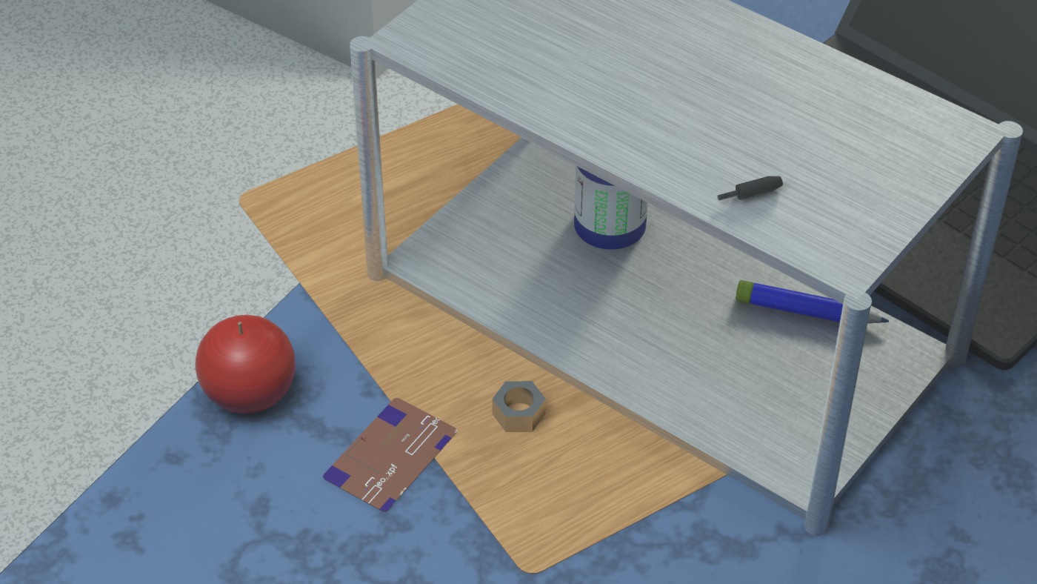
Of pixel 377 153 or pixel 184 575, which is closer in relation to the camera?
pixel 184 575

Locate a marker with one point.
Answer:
(794,302)

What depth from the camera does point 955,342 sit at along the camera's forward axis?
1.421 meters

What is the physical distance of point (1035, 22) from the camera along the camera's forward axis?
157.6 centimetres

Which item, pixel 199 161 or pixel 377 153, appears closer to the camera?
pixel 377 153

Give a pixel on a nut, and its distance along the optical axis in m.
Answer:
(518,396), 1.409 m

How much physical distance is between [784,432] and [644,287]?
16.3cm

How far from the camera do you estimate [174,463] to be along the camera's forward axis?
1378mm

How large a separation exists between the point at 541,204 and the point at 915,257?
28.3cm

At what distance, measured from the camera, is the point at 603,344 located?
1.440 m

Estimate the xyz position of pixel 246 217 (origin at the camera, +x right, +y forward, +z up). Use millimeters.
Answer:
(-349, 2591, 95)

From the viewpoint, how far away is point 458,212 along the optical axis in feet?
5.025

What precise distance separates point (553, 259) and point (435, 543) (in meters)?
0.265

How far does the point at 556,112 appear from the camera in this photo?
1294 mm

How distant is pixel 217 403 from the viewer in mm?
1385

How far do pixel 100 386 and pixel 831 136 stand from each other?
1.331 meters

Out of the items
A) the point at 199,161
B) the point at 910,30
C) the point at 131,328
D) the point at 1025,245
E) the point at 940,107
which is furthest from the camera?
the point at 199,161

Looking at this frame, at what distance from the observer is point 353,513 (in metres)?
1.349

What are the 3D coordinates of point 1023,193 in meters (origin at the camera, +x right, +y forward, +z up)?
(0.386, 1.543, 0.075)
